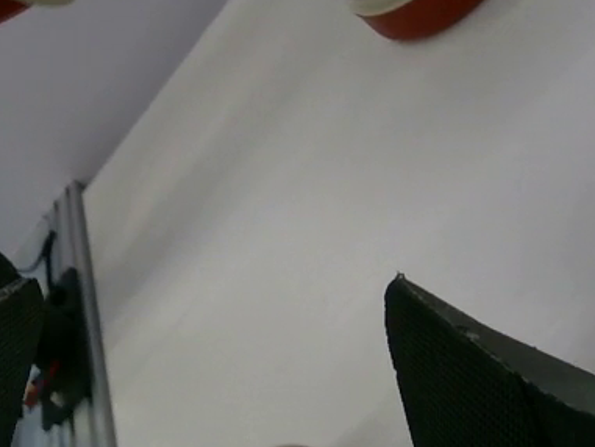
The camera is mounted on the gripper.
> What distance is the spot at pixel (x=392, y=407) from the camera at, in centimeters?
Its depth is about 32.2 centimeters.
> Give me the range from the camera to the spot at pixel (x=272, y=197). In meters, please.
It's roughly 0.484 meters from the lens.
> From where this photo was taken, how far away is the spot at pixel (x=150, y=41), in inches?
Roughly 31.4 inches.
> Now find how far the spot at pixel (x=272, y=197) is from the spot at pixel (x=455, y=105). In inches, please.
Somewhere around 6.3 inches.
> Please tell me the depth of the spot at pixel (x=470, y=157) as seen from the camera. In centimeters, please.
36.2 centimeters, roughly.
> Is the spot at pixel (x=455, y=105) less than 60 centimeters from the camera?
Yes.
